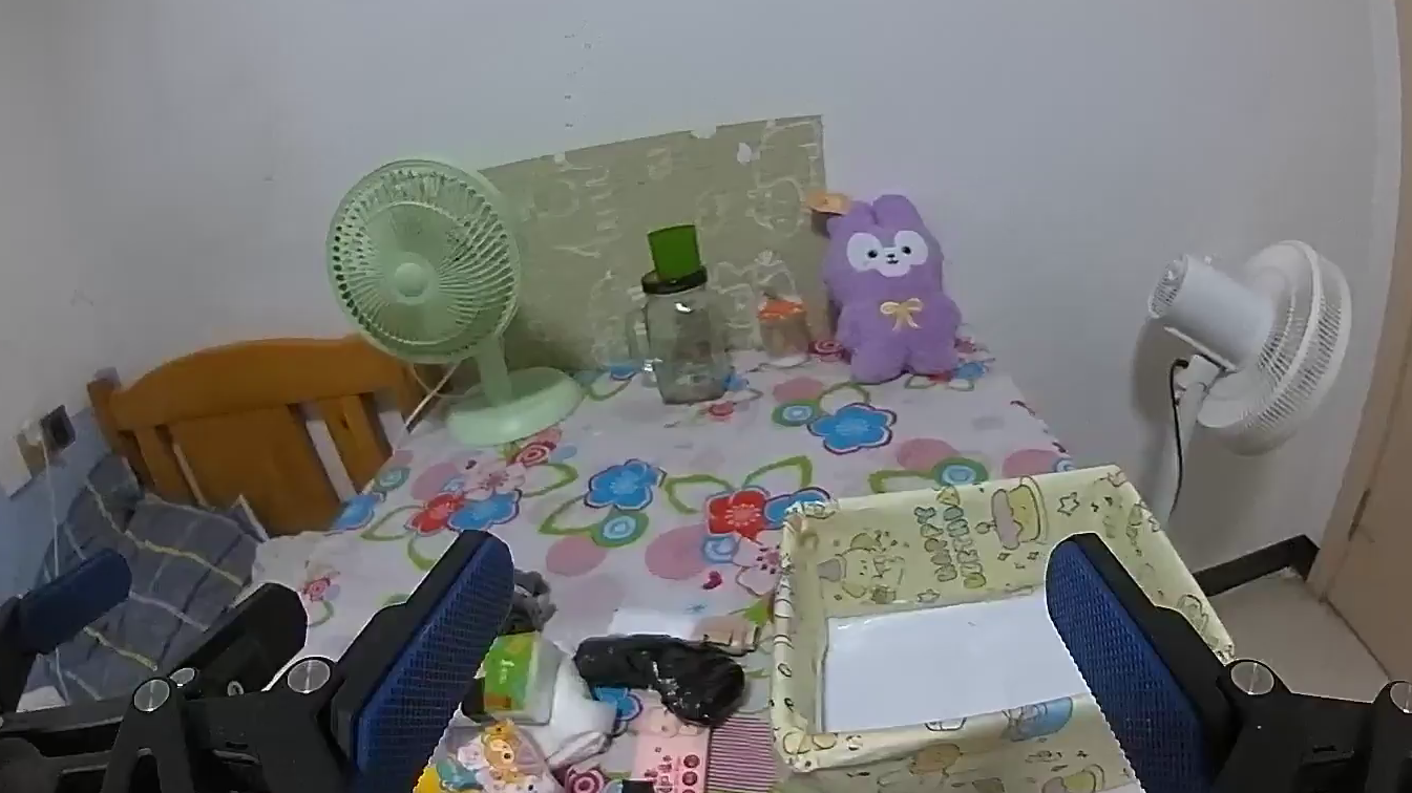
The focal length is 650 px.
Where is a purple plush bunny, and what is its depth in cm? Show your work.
Location: (897, 323)
Endpoints: (835, 300), (942, 278)
Size in pixels = sqrt((942 - 835)^2 + (300 - 278)^2) = 109 px
Actual size ≈ 12.1 cm
Distance = focal length * actual size / size in pixels = 650 * 12.1 / 109 = 72.2 cm
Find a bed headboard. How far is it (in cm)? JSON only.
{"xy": [232, 404], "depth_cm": 78.6}
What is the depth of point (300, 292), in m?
0.760
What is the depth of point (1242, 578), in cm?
107.9
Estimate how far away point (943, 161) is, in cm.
74.8
